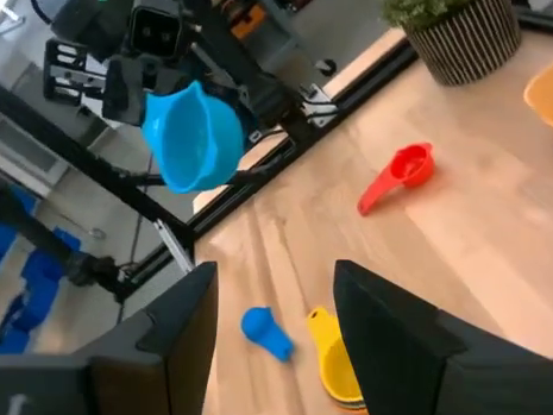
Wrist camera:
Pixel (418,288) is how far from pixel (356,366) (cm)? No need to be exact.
approx 41cm

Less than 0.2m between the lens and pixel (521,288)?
no

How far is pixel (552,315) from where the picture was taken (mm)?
The camera is 372mm from pixel (552,315).

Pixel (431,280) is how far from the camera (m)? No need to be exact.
0.47m from the camera.

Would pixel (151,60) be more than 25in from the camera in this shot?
no

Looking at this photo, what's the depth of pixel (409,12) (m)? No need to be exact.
About 0.55m.

